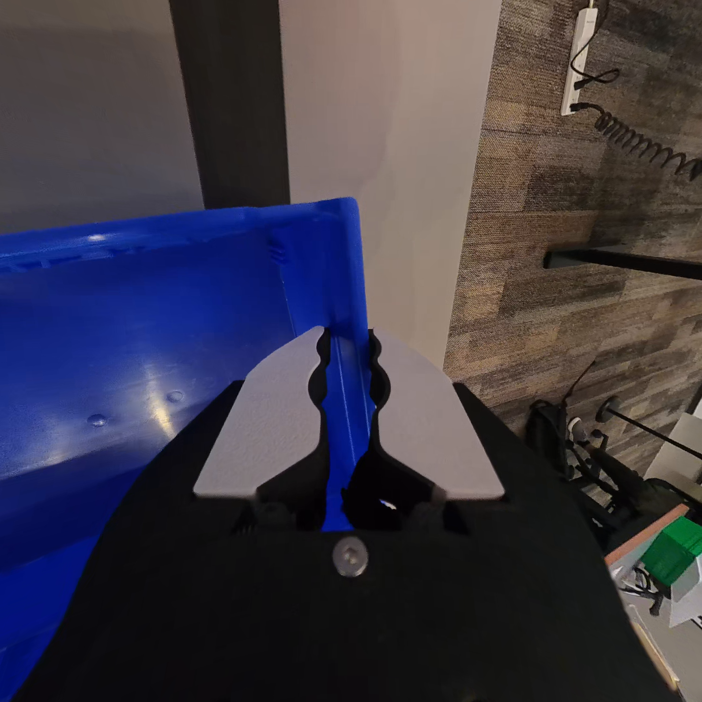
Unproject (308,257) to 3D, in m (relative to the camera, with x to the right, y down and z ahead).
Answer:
(-0.020, -0.045, 0.141)

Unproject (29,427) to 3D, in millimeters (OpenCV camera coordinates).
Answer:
(-182, 43, 167)

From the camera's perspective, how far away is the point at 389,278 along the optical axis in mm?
228

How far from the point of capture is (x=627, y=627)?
45 mm

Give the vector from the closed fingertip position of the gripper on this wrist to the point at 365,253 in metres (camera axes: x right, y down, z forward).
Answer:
(0.011, -0.062, 0.067)

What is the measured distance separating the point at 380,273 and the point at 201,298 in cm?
12.4

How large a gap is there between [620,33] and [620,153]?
1.357 ft

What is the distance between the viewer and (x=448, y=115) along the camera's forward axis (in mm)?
196

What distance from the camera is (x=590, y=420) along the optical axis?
2315mm

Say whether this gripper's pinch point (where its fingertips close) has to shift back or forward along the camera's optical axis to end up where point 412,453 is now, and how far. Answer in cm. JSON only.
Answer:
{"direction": "back", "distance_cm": 7.2}

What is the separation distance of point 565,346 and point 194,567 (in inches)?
83.01

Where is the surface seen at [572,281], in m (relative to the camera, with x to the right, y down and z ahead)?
(1.126, -0.353, 1.498)

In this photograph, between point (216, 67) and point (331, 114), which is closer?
point (216, 67)

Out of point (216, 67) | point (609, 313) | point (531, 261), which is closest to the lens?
point (216, 67)

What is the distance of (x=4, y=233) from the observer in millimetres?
135

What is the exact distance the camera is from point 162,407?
192 mm

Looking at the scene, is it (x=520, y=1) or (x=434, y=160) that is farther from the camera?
(x=520, y=1)

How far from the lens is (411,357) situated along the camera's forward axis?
0.107 m

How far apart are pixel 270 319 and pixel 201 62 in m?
0.130

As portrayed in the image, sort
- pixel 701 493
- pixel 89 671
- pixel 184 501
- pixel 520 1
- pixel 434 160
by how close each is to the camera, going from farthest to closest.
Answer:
pixel 701 493 → pixel 520 1 → pixel 434 160 → pixel 184 501 → pixel 89 671

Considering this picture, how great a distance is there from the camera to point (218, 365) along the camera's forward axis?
0.645ft

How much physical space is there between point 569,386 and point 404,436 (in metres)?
2.370

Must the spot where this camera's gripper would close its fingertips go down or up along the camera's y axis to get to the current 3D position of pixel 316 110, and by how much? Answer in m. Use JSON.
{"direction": "up", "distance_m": 0.126}

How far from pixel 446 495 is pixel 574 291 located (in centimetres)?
190.5

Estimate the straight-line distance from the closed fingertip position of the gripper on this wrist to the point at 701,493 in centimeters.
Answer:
793.2

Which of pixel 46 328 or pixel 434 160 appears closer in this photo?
pixel 46 328

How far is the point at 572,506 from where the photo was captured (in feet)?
0.201
